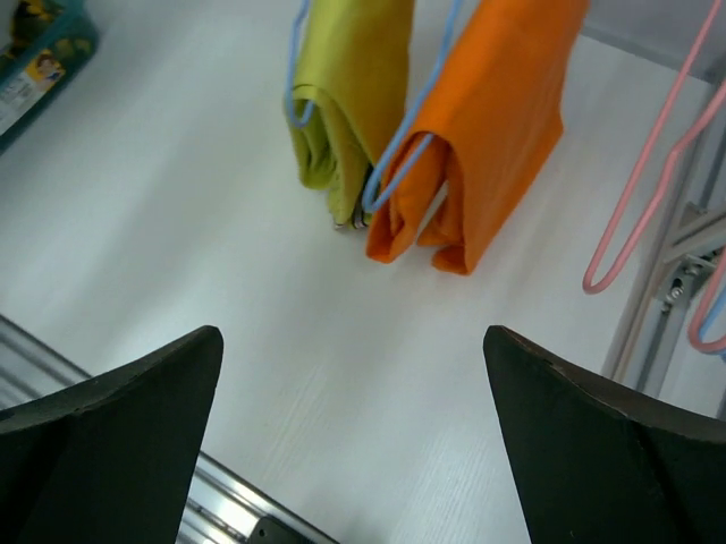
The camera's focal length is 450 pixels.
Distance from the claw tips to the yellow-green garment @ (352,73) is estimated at 22 cm.
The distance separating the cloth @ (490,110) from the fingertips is 19 cm.
